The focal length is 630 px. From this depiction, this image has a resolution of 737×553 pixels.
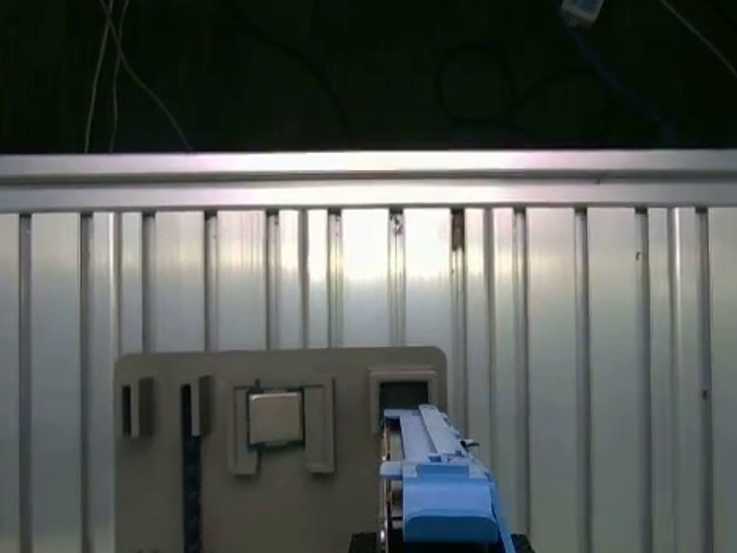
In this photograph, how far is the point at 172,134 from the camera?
1.28 meters

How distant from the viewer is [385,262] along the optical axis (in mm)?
407

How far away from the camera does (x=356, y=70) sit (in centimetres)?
127.7

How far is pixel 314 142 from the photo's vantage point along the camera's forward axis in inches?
49.98

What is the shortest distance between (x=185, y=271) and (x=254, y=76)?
3.165 ft

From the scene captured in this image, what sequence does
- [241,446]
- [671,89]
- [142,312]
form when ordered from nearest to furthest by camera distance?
1. [241,446]
2. [142,312]
3. [671,89]

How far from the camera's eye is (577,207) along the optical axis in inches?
16.13

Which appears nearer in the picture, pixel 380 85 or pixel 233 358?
pixel 233 358

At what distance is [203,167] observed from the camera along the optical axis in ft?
1.35

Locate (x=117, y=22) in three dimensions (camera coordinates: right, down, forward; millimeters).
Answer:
(-503, -507, 1305)

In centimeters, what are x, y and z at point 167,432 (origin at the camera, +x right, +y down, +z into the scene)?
(-12.6, 9.8, 39.1)

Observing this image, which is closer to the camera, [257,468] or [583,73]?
[257,468]

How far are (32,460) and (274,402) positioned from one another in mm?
166

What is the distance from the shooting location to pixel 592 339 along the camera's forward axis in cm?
39.9

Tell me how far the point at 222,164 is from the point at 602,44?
109.7 cm

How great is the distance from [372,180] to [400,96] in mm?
908

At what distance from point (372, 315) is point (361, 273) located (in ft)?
0.09

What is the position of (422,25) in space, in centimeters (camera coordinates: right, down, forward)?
(11.0, -49.8, 128.0)

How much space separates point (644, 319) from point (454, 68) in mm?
977

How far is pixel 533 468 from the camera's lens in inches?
15.41

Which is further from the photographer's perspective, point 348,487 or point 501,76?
point 501,76

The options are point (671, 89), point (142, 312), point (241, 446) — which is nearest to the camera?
point (241, 446)

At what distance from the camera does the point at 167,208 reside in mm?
414
